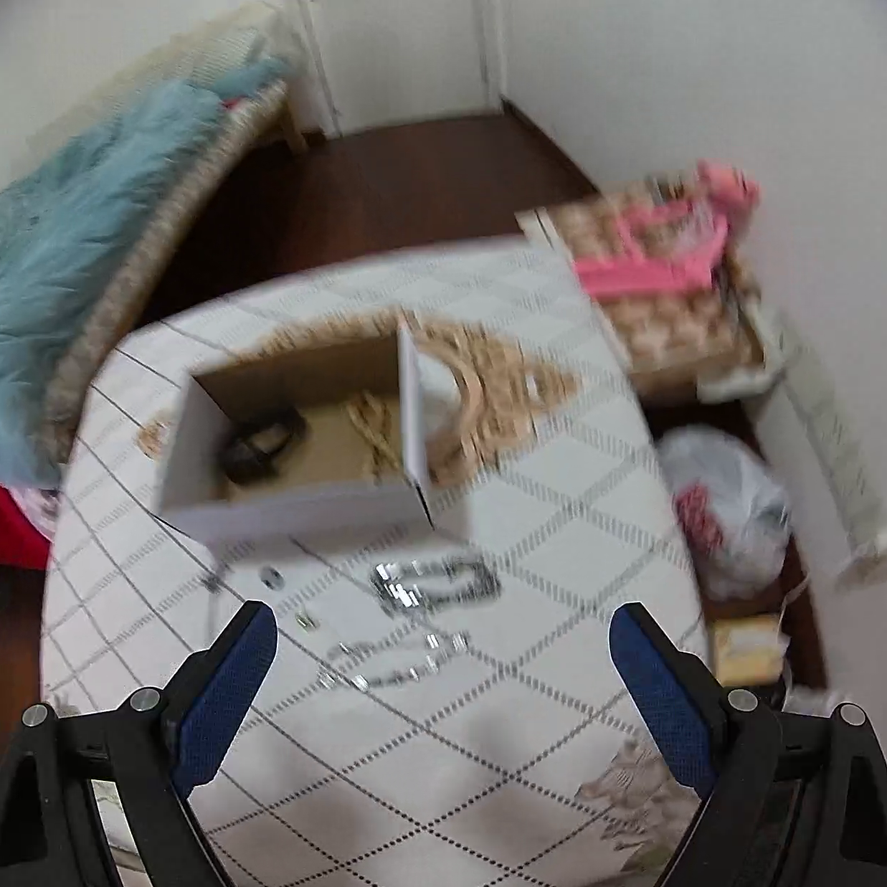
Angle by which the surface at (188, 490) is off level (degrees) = 87
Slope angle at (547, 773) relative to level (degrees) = 0
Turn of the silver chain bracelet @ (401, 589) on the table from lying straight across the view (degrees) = 5
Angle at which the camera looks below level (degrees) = 58
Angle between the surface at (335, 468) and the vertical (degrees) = 89
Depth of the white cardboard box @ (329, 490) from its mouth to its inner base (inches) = 2.7
